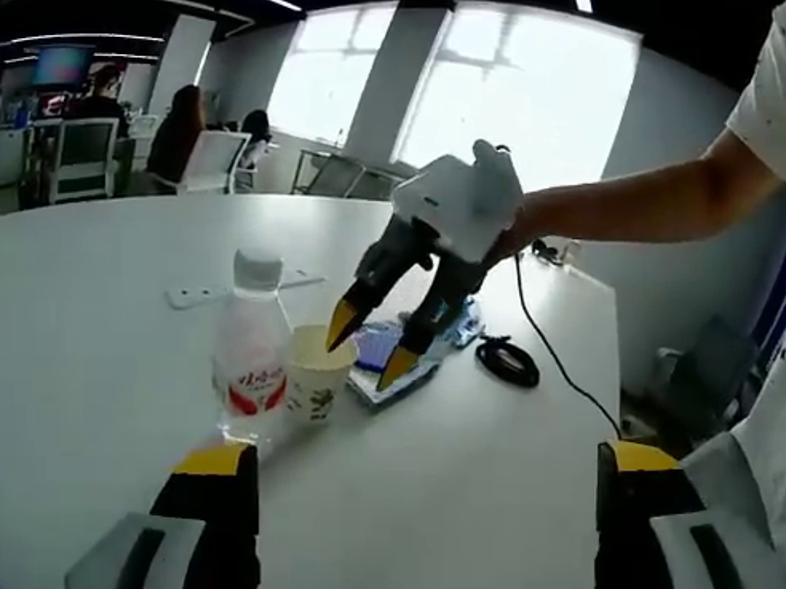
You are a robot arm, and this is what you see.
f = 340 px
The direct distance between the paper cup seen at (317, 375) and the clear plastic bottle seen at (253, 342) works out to 0.083 m.
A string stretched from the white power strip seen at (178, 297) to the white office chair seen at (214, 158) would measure 1.760 m.
